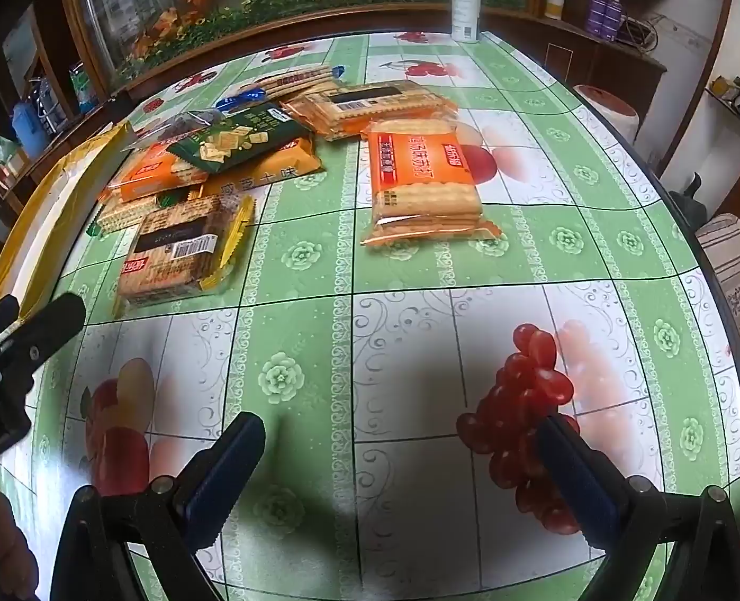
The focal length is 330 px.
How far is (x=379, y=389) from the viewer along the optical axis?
0.131 meters

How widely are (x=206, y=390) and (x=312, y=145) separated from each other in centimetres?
17.3

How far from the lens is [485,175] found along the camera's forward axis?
0.641 ft

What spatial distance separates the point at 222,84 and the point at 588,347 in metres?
0.552

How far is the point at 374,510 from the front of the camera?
105 mm

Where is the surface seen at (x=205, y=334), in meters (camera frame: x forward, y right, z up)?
(0.155, -0.086, -0.016)

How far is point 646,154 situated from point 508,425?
1.715 meters

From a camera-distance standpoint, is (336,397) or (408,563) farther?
(336,397)

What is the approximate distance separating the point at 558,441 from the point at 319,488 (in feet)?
0.295

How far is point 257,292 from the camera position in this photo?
6.46 inches

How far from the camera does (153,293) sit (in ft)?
0.523

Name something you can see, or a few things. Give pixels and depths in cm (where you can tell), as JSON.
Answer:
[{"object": "round table", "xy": [306, 369], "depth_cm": 13.9}, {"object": "white spray bottle", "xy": [465, 1]}, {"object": "dark green pack", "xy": [232, 138], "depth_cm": 17.9}, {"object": "yellow-edged cracker pack", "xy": [177, 254], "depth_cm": 16.2}]

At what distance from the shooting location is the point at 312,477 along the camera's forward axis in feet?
0.375

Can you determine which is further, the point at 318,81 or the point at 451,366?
the point at 318,81

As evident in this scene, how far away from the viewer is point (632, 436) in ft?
0.335

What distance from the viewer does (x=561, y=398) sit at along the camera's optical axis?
11.8 cm

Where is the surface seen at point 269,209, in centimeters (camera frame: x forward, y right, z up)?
(19.8, -6.5, 5.9)

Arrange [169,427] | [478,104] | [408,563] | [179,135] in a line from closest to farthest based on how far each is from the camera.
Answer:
[408,563] → [169,427] → [179,135] → [478,104]
